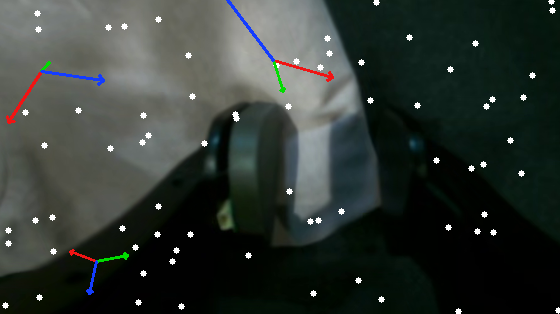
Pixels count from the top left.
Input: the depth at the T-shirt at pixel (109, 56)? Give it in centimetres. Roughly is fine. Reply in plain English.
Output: Close to 13 cm.
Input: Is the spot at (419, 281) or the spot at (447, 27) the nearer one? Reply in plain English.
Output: The spot at (447, 27) is nearer.
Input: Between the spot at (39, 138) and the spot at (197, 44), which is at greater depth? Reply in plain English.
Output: The farther one is the spot at (39, 138).
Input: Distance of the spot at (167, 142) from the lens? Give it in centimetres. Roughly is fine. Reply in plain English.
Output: Around 14 cm.
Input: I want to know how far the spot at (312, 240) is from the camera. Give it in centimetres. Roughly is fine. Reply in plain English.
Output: Its depth is about 14 cm.
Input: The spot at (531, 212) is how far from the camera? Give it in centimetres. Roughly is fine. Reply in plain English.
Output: It's roughly 12 cm from the lens.
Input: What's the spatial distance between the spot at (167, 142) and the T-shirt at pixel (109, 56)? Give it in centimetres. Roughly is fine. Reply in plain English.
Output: My estimate is 4 cm.
